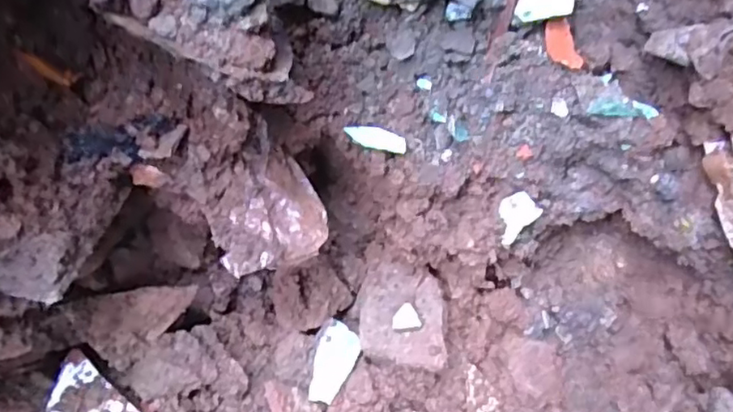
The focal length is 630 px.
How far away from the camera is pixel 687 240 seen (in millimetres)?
388

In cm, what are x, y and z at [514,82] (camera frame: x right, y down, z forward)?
(9.9, -8.2, 41.6)

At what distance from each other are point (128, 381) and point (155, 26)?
0.247m

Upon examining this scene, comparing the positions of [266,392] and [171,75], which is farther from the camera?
[266,392]

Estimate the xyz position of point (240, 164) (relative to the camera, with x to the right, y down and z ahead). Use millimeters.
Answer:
(-75, -25, 379)

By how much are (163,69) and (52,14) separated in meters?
0.058

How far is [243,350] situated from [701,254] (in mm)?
314

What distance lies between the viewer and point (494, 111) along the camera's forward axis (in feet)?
1.368

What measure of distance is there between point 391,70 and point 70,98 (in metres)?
0.191

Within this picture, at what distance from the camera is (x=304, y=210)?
15.23 inches

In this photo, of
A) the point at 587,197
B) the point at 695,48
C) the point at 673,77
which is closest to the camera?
the point at 695,48

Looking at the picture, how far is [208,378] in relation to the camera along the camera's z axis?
16.82 inches

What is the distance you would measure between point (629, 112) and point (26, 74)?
0.344 metres

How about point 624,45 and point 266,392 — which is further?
point 266,392

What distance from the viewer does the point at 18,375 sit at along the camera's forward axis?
0.403 metres

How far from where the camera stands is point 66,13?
325 millimetres

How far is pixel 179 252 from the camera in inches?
17.61

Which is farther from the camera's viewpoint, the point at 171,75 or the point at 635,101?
the point at 635,101

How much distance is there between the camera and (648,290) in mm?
452

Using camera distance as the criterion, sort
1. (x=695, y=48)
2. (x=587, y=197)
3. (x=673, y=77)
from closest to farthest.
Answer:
1. (x=695, y=48)
2. (x=673, y=77)
3. (x=587, y=197)

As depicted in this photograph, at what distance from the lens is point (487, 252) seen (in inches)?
16.49

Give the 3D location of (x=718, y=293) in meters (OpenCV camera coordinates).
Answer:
(0.226, 0.056, 0.397)

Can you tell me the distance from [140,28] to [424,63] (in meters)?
0.187
